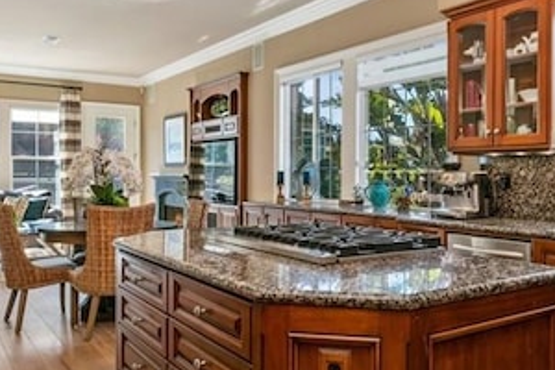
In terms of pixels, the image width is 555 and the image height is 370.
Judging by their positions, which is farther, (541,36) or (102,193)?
(102,193)

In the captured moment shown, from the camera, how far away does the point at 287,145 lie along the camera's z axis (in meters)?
6.05

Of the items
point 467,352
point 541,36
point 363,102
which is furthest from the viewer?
point 363,102

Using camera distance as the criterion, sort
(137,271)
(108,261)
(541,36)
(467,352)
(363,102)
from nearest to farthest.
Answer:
(467,352) < (137,271) < (541,36) < (108,261) < (363,102)

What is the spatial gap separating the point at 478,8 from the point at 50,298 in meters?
4.43

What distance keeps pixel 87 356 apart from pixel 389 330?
9.59 feet

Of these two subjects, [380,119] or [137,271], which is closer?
[137,271]

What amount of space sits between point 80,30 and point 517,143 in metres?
5.10

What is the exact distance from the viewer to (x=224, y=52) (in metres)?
7.21

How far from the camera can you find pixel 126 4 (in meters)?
5.54

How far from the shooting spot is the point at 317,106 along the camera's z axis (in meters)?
5.63

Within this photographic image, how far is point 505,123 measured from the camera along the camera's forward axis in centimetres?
337

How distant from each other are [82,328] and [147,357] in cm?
245

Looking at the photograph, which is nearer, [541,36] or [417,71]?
[541,36]

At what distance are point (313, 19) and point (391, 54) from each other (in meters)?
1.19

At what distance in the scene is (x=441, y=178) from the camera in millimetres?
3838

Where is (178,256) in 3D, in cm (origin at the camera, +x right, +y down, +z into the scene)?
(-34, 25, 203)

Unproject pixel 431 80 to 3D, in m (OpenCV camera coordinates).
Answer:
(1.19, -0.80, 4.31)

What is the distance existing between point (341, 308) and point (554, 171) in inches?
98.8

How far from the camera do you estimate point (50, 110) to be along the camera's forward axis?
30.0 ft

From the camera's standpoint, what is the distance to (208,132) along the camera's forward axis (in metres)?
7.48

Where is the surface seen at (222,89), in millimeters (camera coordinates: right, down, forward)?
(-656, -1175, 7075)

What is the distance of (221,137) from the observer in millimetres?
7146
